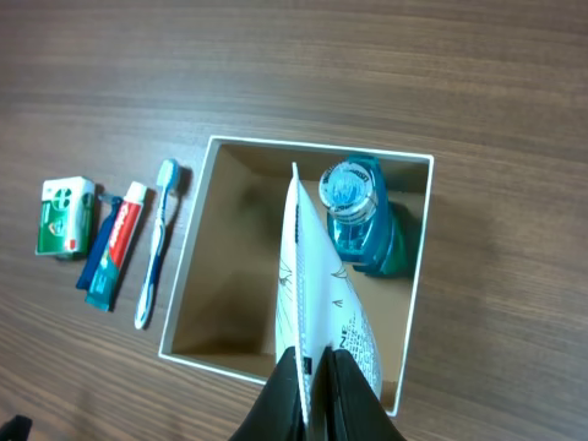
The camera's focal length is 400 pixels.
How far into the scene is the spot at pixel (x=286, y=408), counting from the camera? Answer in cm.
6.4 cm

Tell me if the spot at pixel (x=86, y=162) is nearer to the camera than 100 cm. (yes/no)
Yes

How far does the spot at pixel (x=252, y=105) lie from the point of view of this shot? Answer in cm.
45.7 cm

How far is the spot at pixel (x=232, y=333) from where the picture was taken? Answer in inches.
16.0 in

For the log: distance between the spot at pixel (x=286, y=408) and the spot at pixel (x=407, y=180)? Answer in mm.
308 mm

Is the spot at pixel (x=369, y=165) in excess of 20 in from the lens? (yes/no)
No

